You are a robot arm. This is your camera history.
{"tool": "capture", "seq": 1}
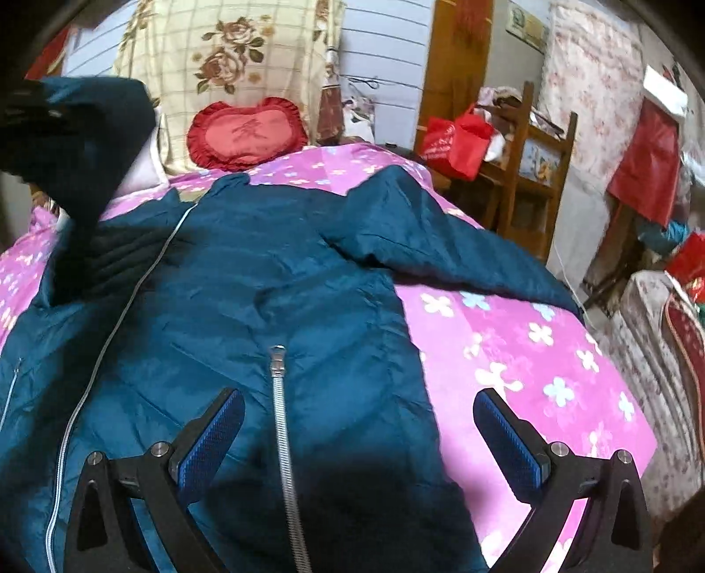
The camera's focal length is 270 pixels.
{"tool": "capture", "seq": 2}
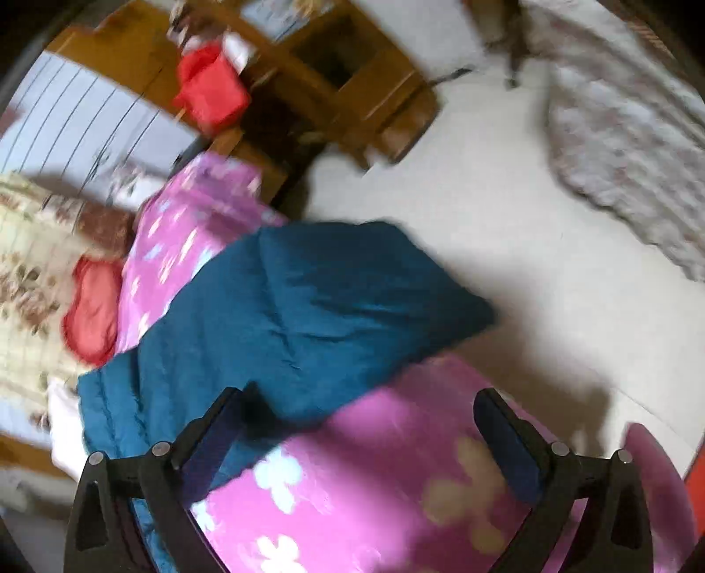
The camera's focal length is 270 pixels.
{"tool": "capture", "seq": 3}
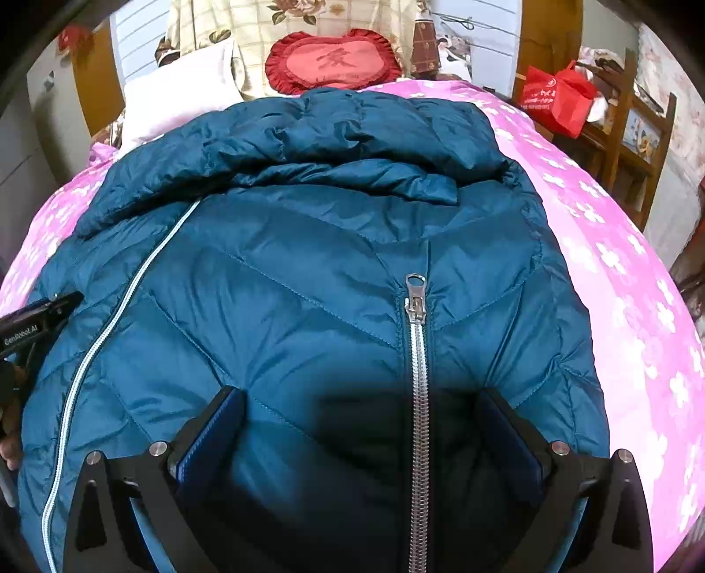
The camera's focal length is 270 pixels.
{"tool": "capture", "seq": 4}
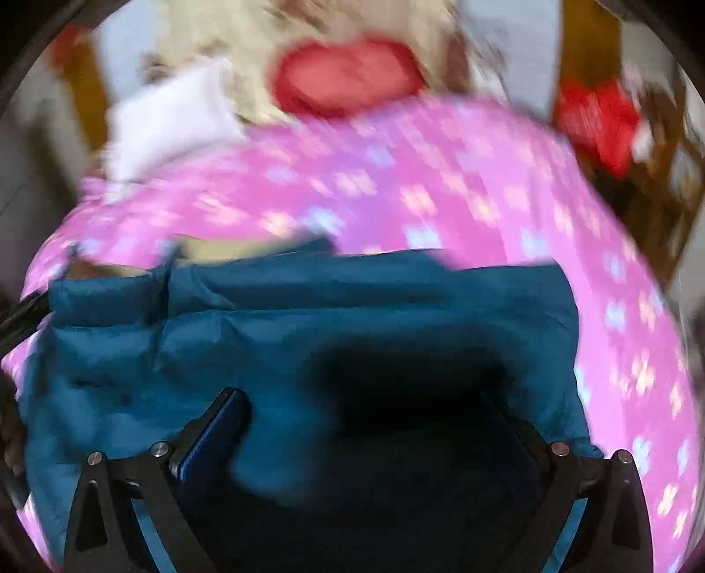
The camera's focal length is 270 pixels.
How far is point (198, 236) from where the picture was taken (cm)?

The image puts point (198, 236) at a depth of 26.8 cm.

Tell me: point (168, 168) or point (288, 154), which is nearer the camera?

Between point (168, 168) and point (288, 154), the one closer to the camera is point (288, 154).

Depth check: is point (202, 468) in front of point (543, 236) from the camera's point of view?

Yes.

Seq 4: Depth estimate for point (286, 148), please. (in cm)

Looking through the camera, point (286, 148) is about 40.4 cm away.

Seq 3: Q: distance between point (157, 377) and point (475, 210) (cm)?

The vector from point (157, 377) to point (475, 210) has a length of 20.7 cm.

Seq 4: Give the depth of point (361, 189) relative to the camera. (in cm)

Relative to the camera, point (361, 189) sits at a depth of 29.6 cm.

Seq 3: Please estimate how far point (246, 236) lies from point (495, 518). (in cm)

Point (246, 236) and point (495, 518) sit about 18.9 cm from each other.

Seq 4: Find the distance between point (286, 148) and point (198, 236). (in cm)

Taking depth into account, point (286, 148) and point (198, 236) are 24.8 cm apart.

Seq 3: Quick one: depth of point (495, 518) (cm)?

The distance from the camera to point (495, 518) comes out to 7.1 cm.

